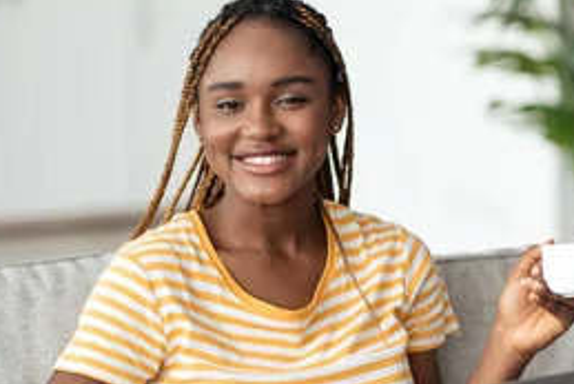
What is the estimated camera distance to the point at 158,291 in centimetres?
211

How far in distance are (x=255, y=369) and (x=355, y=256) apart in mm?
213

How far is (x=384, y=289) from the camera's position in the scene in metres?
2.25

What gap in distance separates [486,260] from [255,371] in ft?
1.56

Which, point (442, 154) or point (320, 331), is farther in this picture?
point (442, 154)

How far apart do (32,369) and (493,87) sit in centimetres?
332

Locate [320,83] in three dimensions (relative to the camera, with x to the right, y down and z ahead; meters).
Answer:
(0.04, -0.12, 2.20)

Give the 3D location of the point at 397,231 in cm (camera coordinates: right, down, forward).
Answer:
(12, 4, 229)

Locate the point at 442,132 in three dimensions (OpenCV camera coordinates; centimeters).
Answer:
(43, -16, 571)

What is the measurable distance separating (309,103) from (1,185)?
4.86m

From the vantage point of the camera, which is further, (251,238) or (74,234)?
(74,234)

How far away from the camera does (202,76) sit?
222cm

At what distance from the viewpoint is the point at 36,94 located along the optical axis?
22.9 ft

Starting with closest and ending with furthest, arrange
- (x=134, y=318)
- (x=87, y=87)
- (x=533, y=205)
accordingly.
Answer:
1. (x=134, y=318)
2. (x=533, y=205)
3. (x=87, y=87)

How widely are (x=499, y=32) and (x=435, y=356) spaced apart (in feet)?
10.1

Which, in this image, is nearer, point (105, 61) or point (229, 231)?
point (229, 231)

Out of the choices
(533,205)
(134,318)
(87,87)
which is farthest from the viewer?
(87,87)

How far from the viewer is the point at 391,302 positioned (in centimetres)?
224

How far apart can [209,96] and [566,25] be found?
9.50 ft

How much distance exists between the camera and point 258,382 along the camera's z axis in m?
2.11

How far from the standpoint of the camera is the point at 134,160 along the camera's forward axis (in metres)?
7.12

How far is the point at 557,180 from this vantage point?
202 inches

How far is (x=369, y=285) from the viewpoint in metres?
2.24
